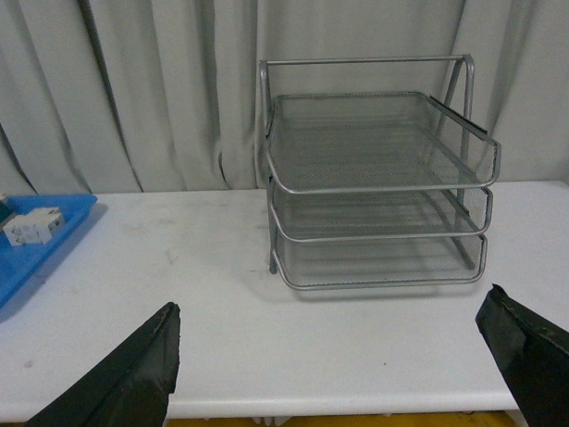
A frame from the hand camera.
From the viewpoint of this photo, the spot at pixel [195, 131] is 68 centimeters away.
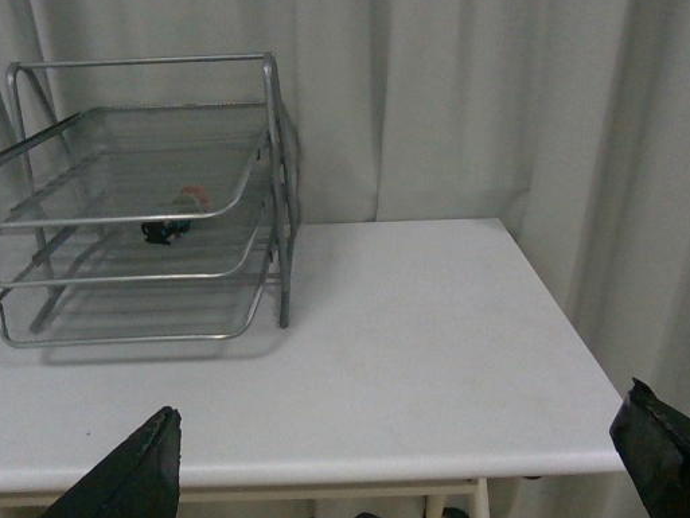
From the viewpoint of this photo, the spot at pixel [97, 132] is 73 centimeters away.
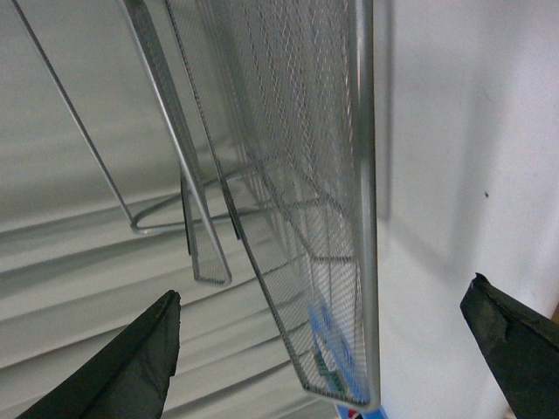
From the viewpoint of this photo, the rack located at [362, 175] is 14 centimeters away.
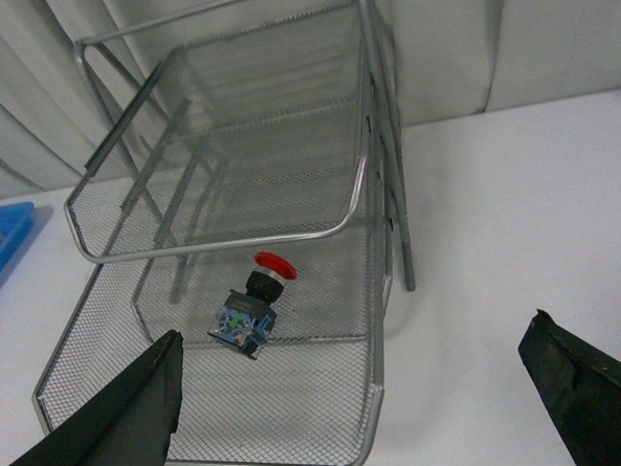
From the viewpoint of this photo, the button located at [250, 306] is 32 centimeters away.
